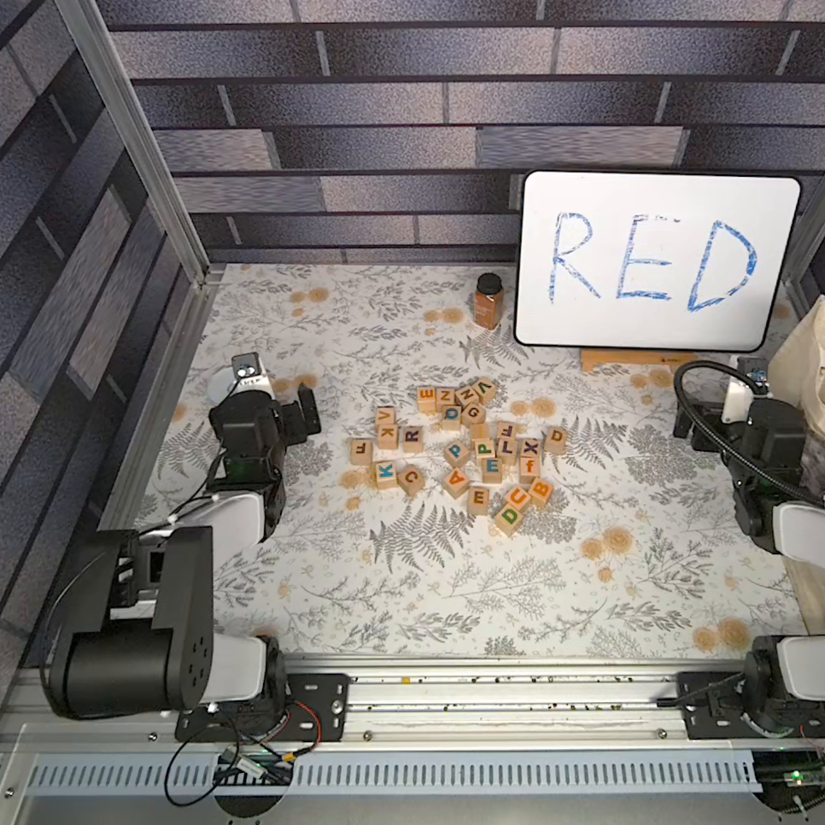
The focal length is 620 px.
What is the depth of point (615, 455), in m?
0.980
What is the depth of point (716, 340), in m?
1.020
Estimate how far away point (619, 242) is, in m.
0.969
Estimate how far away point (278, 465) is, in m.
0.761
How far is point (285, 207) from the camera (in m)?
1.168
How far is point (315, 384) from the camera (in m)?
1.069
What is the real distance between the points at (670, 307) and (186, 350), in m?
0.855
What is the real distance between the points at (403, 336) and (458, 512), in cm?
34.7
